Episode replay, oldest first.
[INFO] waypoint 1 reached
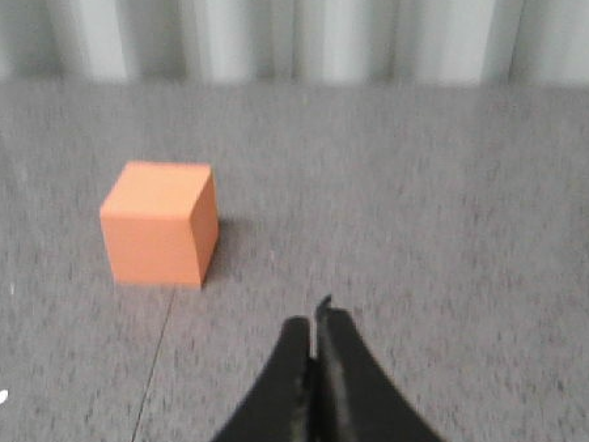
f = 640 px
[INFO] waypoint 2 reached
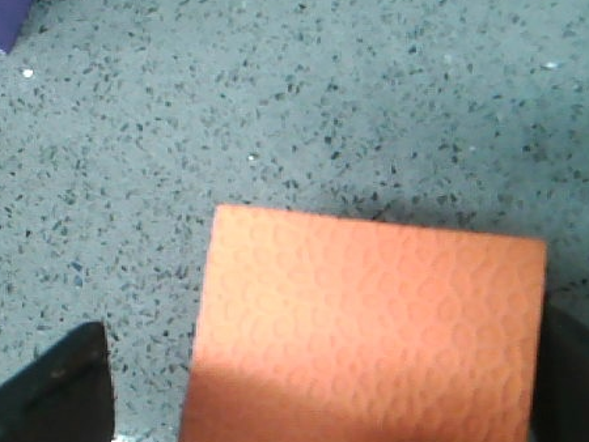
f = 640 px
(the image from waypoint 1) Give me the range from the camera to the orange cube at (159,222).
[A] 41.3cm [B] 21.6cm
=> [A]
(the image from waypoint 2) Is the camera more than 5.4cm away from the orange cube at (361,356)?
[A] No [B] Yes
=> [B]
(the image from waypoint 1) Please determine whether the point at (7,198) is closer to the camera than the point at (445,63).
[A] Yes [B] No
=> [A]
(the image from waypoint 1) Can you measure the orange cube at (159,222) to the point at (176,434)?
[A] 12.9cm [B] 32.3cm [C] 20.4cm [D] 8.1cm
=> [A]
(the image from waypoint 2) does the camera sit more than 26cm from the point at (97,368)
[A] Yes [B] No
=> [B]
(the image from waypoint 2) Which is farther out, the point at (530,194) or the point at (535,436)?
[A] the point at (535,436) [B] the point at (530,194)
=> [B]
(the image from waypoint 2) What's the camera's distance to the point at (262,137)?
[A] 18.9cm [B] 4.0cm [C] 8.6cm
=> [A]
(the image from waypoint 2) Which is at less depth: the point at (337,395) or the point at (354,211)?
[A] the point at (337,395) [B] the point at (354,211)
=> [A]
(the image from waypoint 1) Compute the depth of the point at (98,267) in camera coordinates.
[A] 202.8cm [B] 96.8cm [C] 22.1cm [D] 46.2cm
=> [D]
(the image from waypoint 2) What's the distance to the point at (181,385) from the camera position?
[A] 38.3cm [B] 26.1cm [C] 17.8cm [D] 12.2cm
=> [C]
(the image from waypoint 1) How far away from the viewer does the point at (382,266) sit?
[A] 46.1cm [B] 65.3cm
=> [A]
